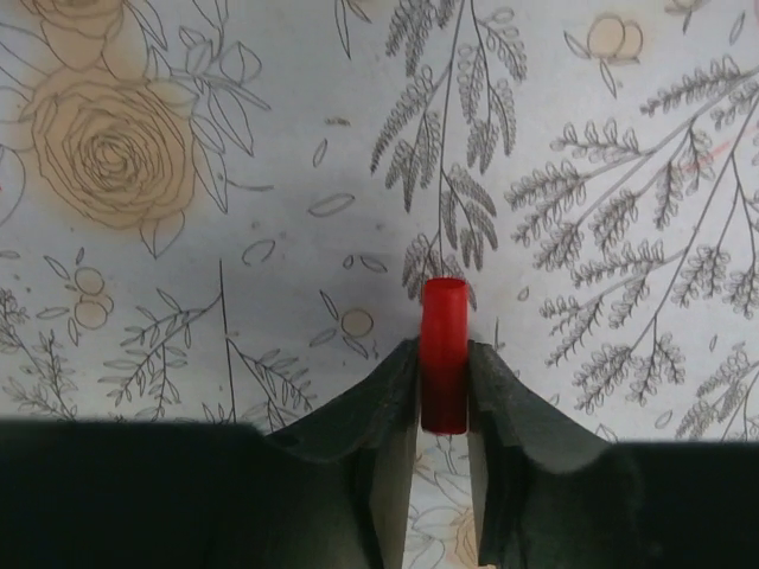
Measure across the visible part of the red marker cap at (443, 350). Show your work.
Physical size ~ 4.1 cm
Edges: (443, 435), (444, 278)
Size in the image = sqrt((444 - 443)**2 + (435 - 278)**2) = 157 px
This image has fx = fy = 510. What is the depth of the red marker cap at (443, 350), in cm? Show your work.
Distance = focal length * physical size / size in the image = 510 * 4.1 / 157 = 13.3 cm
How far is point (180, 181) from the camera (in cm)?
13.3
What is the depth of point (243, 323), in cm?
14.8
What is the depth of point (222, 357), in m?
0.152
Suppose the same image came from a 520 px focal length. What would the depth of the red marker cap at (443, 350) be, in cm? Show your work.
Distance = focal length * physical size / size in the image = 520 * 4.1 / 157 = 13.6 cm
